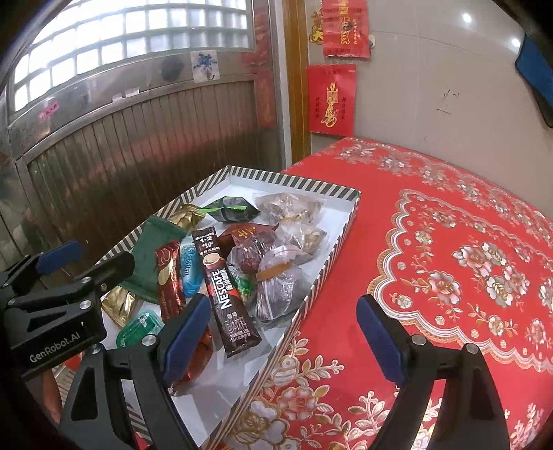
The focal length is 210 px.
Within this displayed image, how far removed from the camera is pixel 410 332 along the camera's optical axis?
150mm

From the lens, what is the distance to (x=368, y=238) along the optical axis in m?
0.24

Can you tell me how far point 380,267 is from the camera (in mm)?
210

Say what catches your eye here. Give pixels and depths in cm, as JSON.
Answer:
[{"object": "red floral tablecloth", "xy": [449, 242], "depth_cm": 22.7}]

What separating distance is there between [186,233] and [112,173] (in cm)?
25.6

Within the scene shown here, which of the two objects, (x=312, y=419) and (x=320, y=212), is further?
(x=320, y=212)

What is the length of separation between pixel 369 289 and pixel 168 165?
1.492 ft

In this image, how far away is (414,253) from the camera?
21.9 centimetres

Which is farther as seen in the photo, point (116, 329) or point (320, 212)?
point (320, 212)

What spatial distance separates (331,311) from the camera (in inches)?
6.96

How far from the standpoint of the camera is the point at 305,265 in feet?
0.70

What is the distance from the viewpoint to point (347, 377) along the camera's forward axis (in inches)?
5.12

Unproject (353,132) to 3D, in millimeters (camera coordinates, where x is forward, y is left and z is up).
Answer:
(601, -230, 344)

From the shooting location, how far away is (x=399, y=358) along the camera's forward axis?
6.1 cm

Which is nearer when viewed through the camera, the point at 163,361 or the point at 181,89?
the point at 163,361

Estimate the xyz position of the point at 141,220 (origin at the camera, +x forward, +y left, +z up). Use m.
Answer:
(0.396, 0.312, 0.039)

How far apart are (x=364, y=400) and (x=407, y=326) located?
0.08m

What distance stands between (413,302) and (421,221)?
14.8 centimetres
